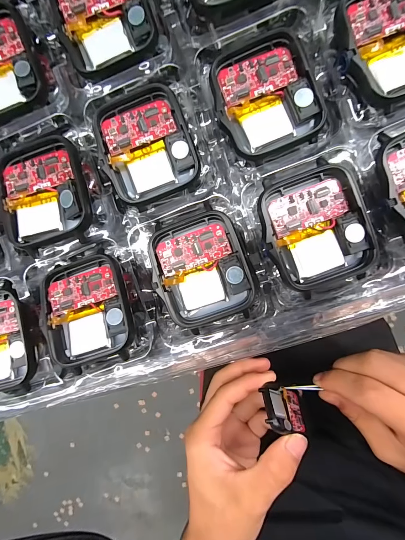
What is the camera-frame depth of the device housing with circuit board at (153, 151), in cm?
11.7
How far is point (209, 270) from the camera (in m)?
0.11
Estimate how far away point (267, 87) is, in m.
0.11
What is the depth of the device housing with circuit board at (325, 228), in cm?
10.7
